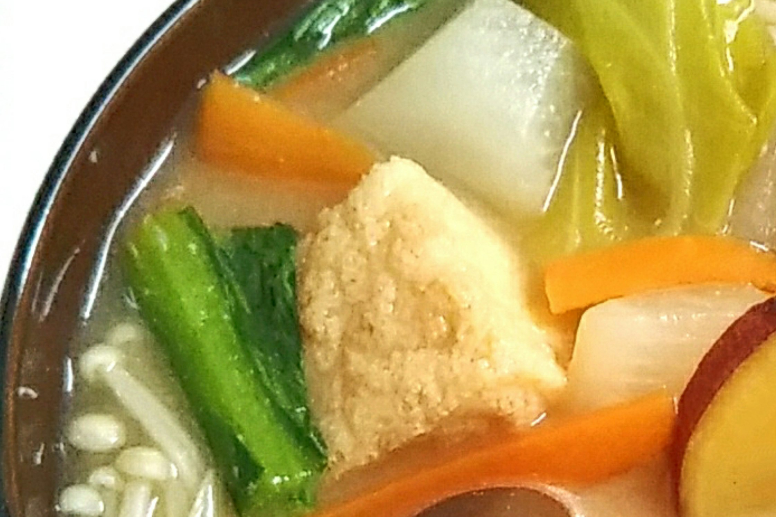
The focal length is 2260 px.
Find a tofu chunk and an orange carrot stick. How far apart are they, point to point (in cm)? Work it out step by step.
Tofu chunk: at (416, 319), depth ≈ 20.7 cm
Orange carrot stick: at (463, 473), depth ≈ 20.4 cm
Gap in the image plane ≈ 1.5 cm
Depth gap = 20.7 - 20.4 = 0.3 cm
Total distance = √(gap in the image plane² + depth gap²) = √(1.5² + 0.3²) = 1.5 cm
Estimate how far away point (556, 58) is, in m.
0.222
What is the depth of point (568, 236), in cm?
21.9
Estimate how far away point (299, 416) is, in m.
0.208
